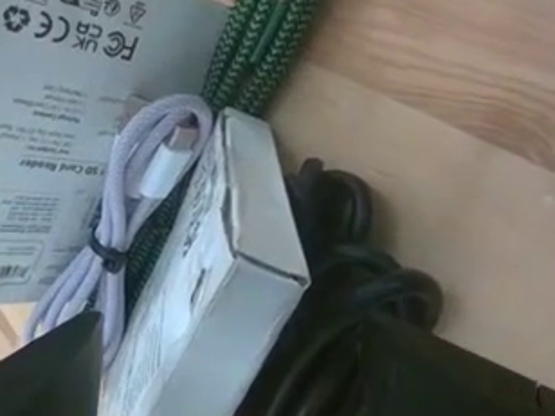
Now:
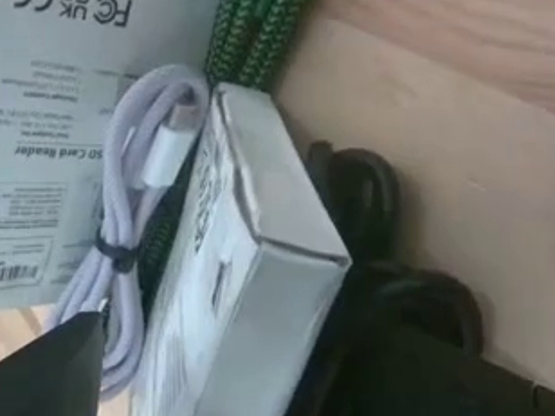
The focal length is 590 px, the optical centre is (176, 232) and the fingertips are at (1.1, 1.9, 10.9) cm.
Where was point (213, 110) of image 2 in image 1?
[216, 132]
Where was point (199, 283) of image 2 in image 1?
[182, 283]
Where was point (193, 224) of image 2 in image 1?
[184, 231]
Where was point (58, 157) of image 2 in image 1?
[57, 171]
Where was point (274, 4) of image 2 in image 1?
[273, 46]
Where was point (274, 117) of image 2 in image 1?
[268, 143]
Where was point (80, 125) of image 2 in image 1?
[80, 143]
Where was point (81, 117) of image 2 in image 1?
[82, 137]
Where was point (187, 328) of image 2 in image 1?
[166, 319]
